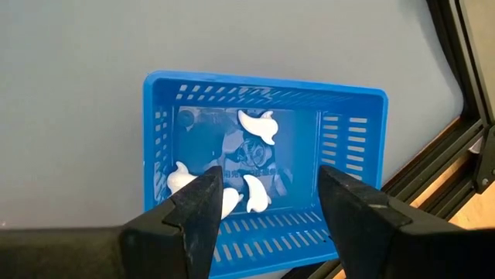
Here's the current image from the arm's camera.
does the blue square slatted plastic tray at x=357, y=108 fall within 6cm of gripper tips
No.
